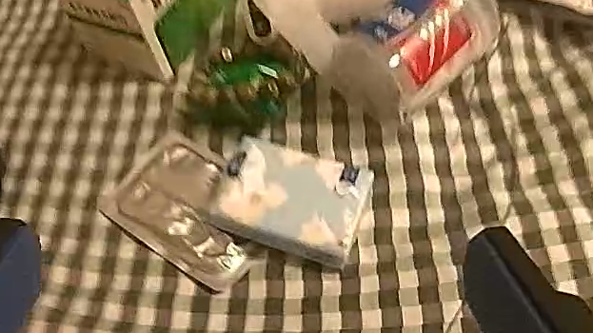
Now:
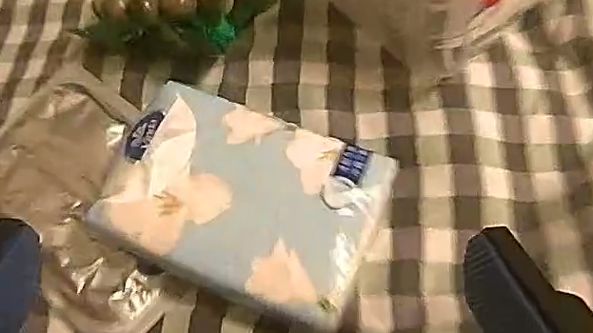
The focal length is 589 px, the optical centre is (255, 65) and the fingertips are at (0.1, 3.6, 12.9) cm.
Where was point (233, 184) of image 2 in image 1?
[288, 188]
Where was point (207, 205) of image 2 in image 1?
[276, 199]
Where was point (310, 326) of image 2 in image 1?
[334, 258]
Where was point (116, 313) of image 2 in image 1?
[222, 267]
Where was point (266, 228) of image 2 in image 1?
[308, 209]
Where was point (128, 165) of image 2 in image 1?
[230, 180]
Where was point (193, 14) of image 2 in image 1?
[256, 99]
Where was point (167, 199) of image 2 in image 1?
[254, 197]
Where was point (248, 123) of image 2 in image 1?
[292, 156]
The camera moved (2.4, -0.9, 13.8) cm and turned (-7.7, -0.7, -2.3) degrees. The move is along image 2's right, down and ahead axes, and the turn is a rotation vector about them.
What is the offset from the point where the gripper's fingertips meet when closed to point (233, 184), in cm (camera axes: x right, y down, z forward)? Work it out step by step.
Match in image 1: (288, 188)
Lens distortion: small
Without the rotation = (288, 188) rotated by (7.7, 0.7, 2.3) degrees = (291, 109)
Disparity in y = 109 - 184 = -75 px
Pixels from centre = 109 - 65 = 44 px
Depth = (focal length × move down - pixels from centre × move ahead) / disparity = (589 × (-0.9) - 44 × 13.8) / (-75) = (-530.1 - 607.2) / (-75) = -1137.3 / (-75) = 15.2 cm
Right of the camera = (x - centre x) × depth / focal length = (233 - 255) × 15.2 / 589 = -0.6 cm
Down from the camera = (y - centre y) × depth / focal length = (184 - 65) × 15.2 / 589 = 3.1 cm
From the fingertips = (right, down, depth) - fingertips = (-0.6, 3.1, 15.2) - (0.1, 3.6, 12.9) = (-0.7, -0.5, 2.3) cm
Between the fingers? no
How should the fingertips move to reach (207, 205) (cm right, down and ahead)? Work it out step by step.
Match in image 1: (276, 199)
Lens distortion: small
Without the rotation = (276, 199) rotated by (7.7, 0.7, 2.3) degrees = (279, 119)
Disparity in y = 119 - 205 = -86 px
Pixels from centre = 119 - 65 = 54 px
Depth = (focal length × move down - pixels from centre × move ahead) / disparity = (589 × (-0.9) - 54 × 13.8) / (-86) = (-530.1 - 745.2) / (-86) = -1275.3 / (-86) = 14.8 cm
Right of the camera = (x - centre x) × depth / focal length = (207 - 255) × 14.8 / 589 = -1.2 cm
Down from the camera = (y - centre y) × depth / focal length = (205 - 65) × 14.8 / 589 = 3.5 cm
From the fingertips = (right, down, depth) - fingertips = (-1.2, 3.5, 14.8) - (0.1, 3.6, 12.9) = (-1.3, -0.1, 1.9) cm
Between the fingers? no
